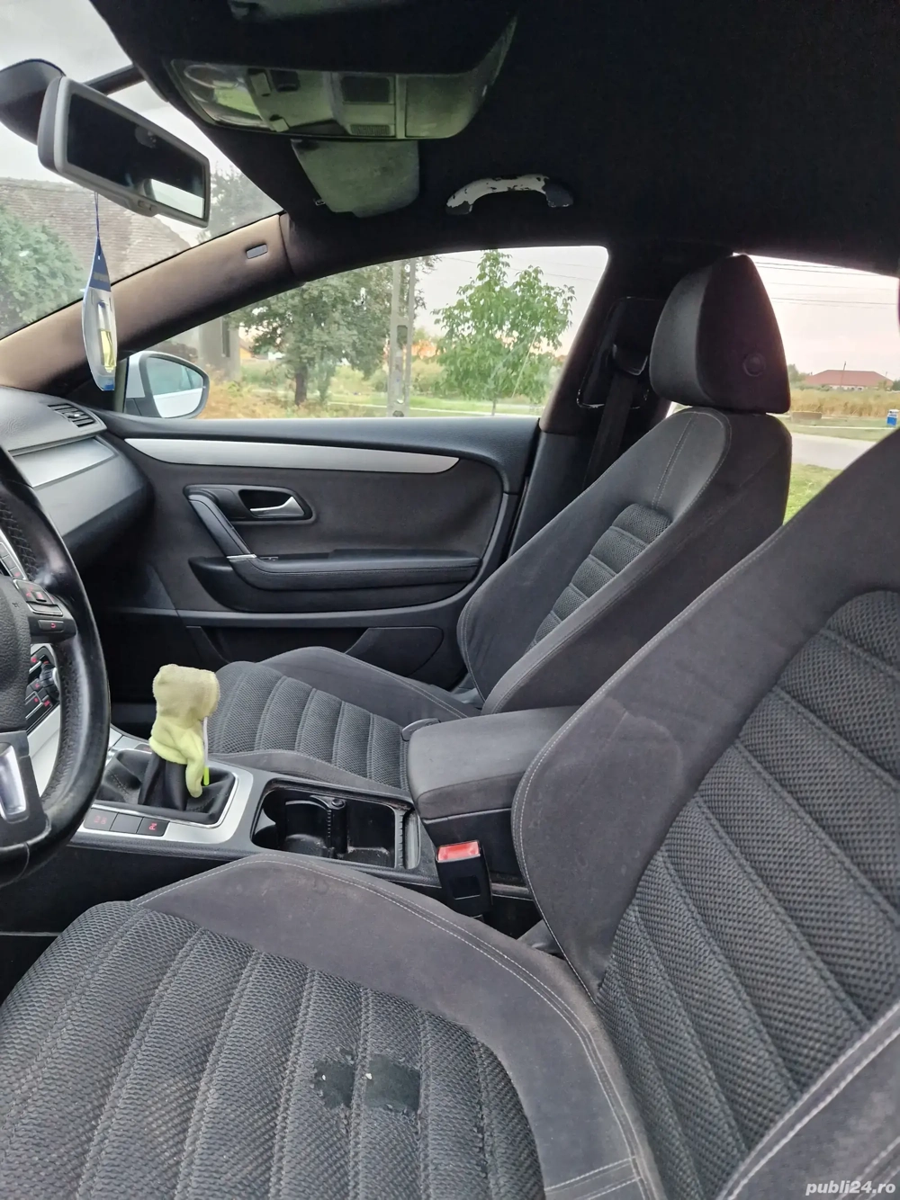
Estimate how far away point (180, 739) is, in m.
0.946
